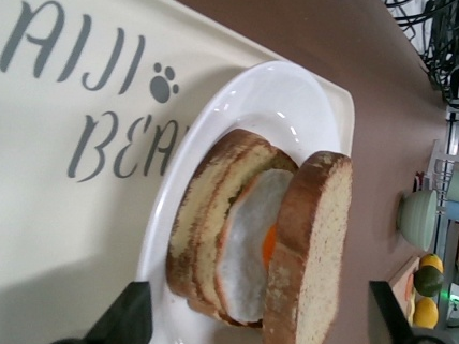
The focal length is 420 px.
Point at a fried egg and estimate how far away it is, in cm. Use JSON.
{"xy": [248, 234], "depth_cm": 23.0}
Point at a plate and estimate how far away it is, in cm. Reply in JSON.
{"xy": [277, 101], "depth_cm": 28.2}
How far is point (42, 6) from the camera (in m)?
0.147
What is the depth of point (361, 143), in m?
0.528
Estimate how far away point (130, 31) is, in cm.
18.3
